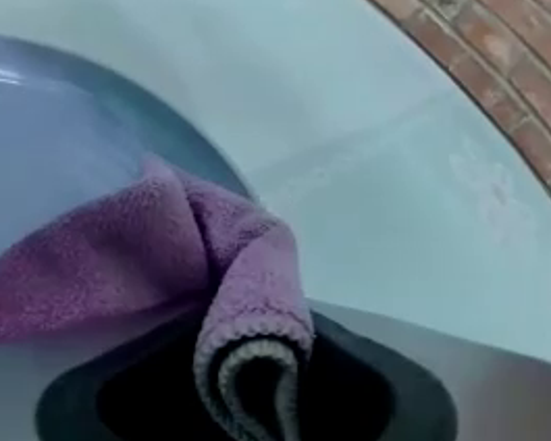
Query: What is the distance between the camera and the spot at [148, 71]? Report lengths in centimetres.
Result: I'd say 17.6 cm.
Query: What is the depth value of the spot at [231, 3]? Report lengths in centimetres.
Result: I'd say 26.1 cm.
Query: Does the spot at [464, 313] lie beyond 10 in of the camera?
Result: No
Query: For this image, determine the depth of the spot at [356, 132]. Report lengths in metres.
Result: Depth: 0.243 m.
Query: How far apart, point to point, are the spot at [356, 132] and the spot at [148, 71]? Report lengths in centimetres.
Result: Somewhere around 16.5 cm.
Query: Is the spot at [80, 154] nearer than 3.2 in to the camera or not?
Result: No
